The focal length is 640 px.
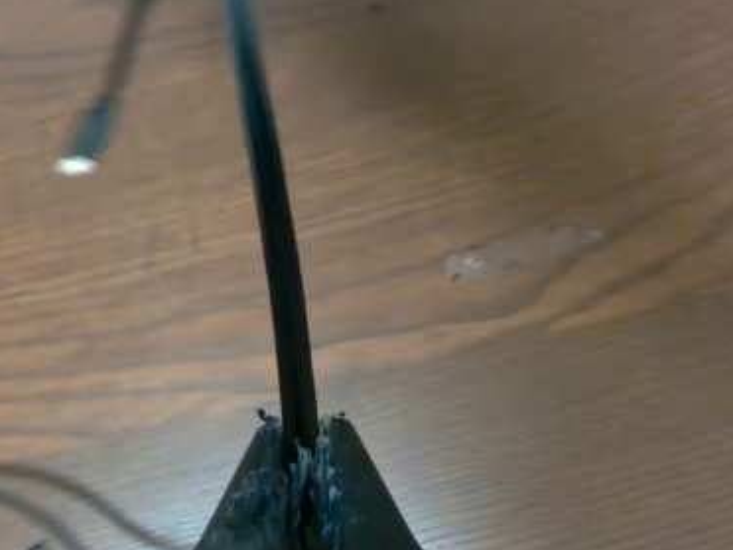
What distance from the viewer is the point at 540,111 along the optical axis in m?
0.353

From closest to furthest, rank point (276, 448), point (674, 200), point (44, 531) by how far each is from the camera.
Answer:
point (276, 448)
point (44, 531)
point (674, 200)

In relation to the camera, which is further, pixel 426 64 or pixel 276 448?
pixel 426 64

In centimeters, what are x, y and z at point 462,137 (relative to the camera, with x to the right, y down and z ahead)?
(5.1, -7.5, 35.0)

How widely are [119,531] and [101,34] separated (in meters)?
0.270

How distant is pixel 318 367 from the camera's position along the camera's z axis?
0.337 meters

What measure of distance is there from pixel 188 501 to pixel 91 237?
149mm

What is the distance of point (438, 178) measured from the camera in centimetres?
34.7

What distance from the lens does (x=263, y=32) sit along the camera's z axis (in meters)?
0.347

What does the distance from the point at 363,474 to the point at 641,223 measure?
1.028 ft

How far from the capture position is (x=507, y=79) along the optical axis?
13.92 inches

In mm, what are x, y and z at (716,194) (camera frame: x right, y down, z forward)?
(182, -43, 355)

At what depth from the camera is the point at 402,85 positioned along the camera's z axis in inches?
13.78

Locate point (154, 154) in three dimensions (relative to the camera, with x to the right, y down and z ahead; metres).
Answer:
(-0.116, -0.066, 0.338)

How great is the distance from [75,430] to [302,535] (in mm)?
300

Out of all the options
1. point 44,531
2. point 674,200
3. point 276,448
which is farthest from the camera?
point 674,200

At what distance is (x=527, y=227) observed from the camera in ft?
1.143

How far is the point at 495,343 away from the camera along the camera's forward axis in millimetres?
343

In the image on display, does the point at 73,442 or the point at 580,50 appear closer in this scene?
the point at 73,442

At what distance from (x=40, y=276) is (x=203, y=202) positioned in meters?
0.098

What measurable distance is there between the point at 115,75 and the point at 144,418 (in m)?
0.189

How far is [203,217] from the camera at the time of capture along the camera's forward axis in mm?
338
